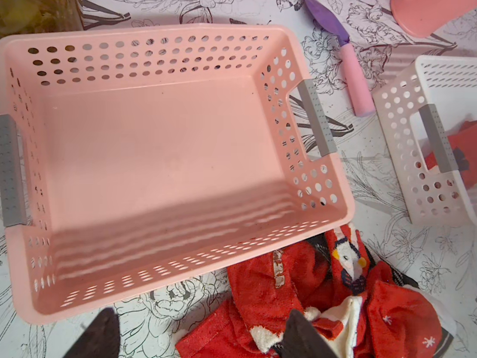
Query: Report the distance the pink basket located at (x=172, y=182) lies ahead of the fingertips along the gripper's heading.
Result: 8 in ahead.
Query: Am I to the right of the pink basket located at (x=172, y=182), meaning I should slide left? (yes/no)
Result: Yes
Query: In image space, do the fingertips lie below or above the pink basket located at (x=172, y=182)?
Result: In the image, the fingertips are below the pink basket located at (x=172, y=182).
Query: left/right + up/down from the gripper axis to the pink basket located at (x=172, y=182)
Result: You'd move 1 in to the left and 3 in down.
